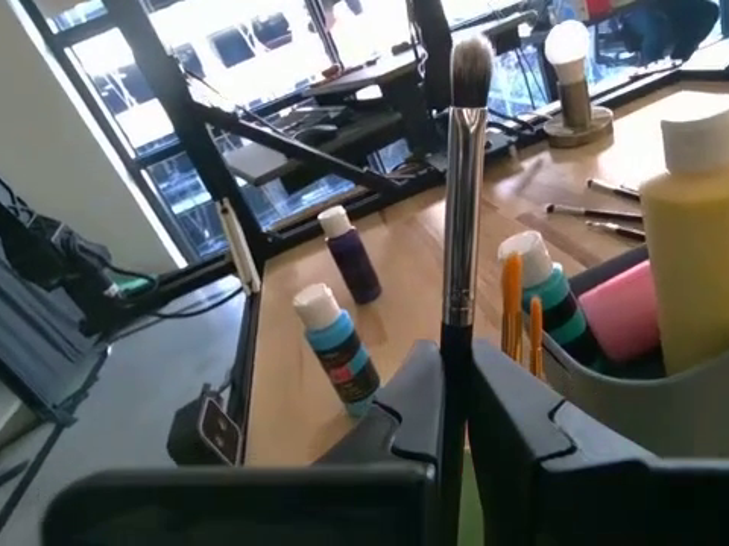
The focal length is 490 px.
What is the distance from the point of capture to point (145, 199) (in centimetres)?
364.5

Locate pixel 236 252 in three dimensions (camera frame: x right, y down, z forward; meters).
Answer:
(-0.172, -0.028, 0.688)

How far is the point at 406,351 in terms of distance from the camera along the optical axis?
414 millimetres

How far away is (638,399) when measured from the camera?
19.3 centimetres

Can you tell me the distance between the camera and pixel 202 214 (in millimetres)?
3809

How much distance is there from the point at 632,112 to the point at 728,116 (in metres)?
0.611

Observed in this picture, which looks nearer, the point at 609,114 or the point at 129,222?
the point at 609,114

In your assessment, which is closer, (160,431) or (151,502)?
(151,502)

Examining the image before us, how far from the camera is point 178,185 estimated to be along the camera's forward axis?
12.190ft

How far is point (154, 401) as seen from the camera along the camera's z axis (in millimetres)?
2371

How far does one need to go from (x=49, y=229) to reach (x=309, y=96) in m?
0.994

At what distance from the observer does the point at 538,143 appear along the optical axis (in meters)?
0.745

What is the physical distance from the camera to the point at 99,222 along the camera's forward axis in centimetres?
350.9

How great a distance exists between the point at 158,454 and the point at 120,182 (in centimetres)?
214.0

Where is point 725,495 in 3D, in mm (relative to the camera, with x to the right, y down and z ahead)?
(26, 16, 32)

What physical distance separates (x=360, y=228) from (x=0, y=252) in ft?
9.059

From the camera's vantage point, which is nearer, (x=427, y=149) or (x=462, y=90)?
(x=462, y=90)

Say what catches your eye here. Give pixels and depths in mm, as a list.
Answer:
- dark handle [459,197]: 90 mm
